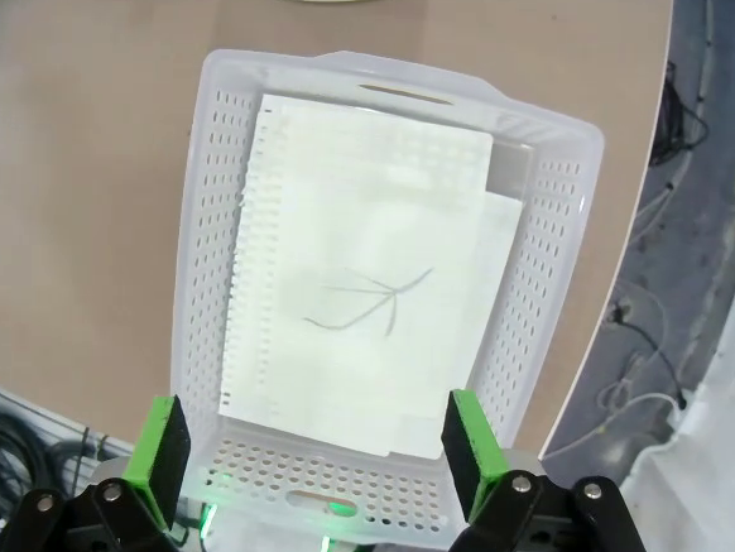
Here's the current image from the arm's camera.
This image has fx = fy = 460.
The camera depth at the white perforated basket near (201, 235) is 24.9cm.
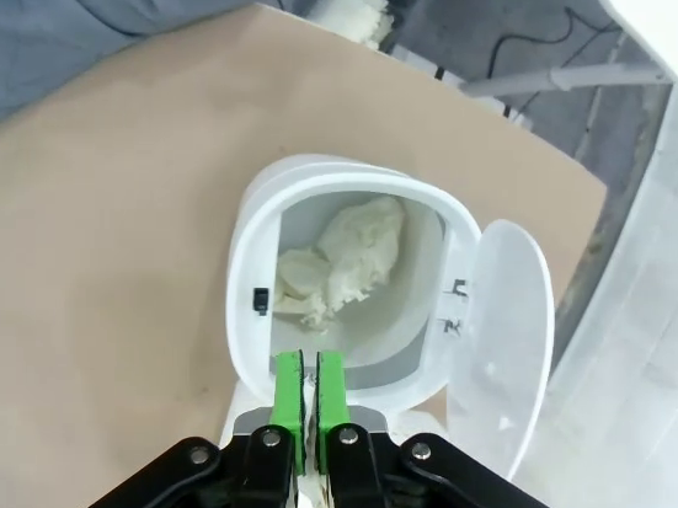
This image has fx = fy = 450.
The camera depth at the surface at (377, 304) is 32.5cm.
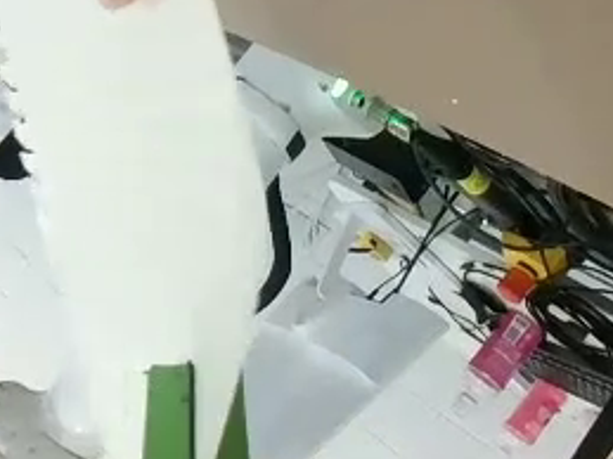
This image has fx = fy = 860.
The camera depth at the surface at (244, 17) is 68.0cm.
